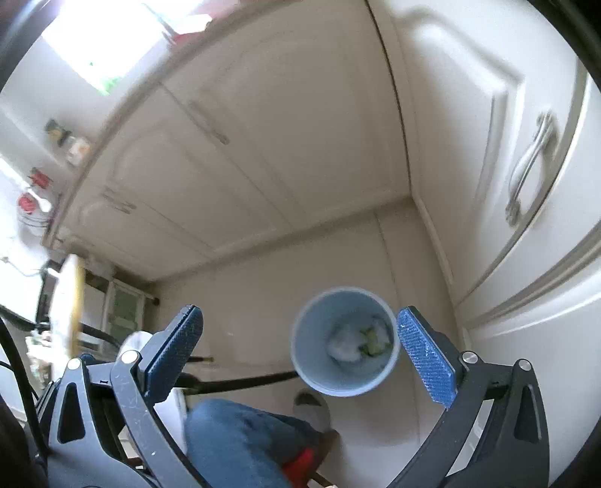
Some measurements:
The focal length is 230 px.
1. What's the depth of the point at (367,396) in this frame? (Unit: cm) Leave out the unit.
57.4
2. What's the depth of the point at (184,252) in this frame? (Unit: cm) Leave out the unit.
87.9
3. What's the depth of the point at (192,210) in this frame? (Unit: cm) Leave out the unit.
66.5
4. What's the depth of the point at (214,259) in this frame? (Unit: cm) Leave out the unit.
95.0
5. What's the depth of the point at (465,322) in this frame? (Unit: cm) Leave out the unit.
43.5
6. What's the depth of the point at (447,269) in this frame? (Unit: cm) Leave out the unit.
52.0
